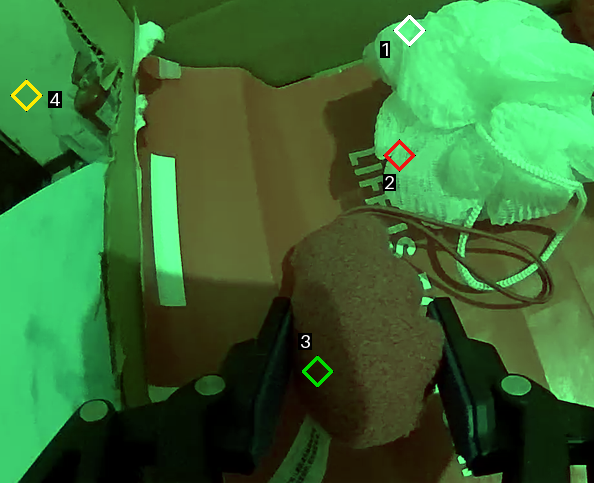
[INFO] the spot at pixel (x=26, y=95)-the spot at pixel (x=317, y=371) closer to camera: spot at pixel (x=317, y=371)
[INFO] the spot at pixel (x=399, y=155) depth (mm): 125
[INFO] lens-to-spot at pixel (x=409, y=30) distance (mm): 118
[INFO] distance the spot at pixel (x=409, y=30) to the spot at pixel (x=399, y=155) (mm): 44
